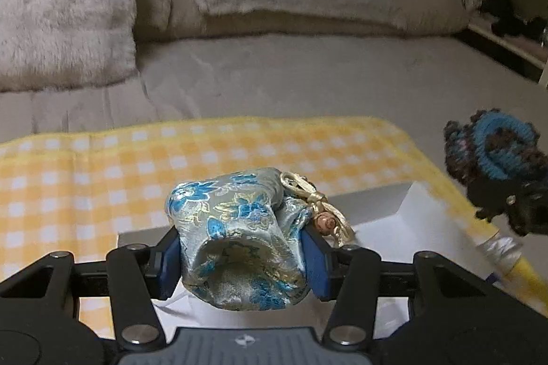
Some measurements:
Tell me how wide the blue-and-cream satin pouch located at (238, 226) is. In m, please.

Something like 0.046 metres.

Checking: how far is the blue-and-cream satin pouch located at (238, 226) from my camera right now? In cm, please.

Depth: 12.2 centimetres.

